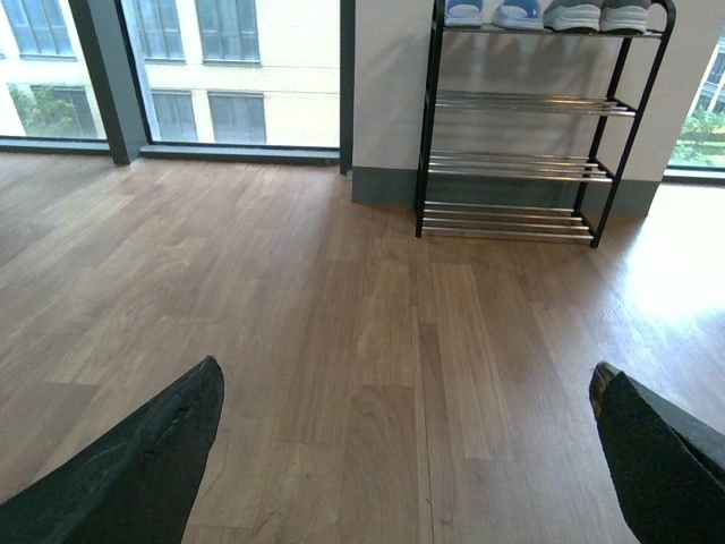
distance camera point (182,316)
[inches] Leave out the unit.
36.3

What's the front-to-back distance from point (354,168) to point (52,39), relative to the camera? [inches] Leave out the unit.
10.9

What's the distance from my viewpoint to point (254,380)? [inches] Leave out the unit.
30.4

